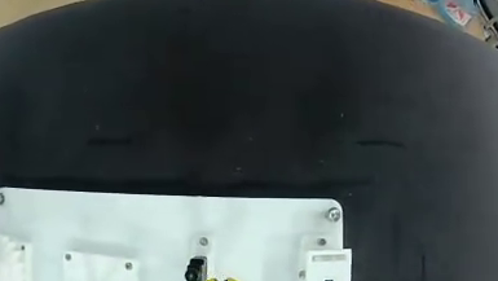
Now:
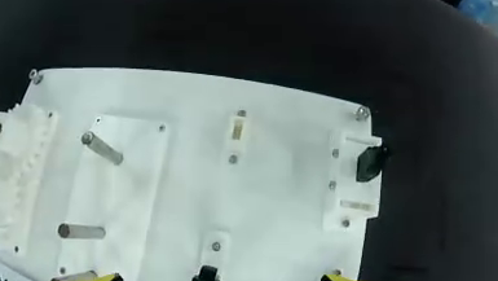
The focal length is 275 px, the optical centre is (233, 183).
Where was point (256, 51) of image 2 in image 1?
[211, 149]
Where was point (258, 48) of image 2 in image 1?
[212, 145]
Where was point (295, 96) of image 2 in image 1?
[258, 207]
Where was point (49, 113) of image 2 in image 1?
[21, 246]
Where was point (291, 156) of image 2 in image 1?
[260, 275]
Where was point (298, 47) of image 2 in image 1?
[257, 134]
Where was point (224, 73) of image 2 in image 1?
[180, 185]
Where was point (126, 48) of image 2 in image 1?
[76, 160]
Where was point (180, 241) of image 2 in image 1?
out of view
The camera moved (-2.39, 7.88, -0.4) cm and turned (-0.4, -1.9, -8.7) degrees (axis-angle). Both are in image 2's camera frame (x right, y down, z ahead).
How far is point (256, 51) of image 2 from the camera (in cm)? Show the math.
In image 1: (211, 149)
Lens distortion: too large to triangulate
Estimated depth ~ 20.2 cm
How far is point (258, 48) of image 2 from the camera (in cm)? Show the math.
In image 1: (212, 145)
Lens distortion: too large to triangulate
Estimated depth ~ 20.2 cm
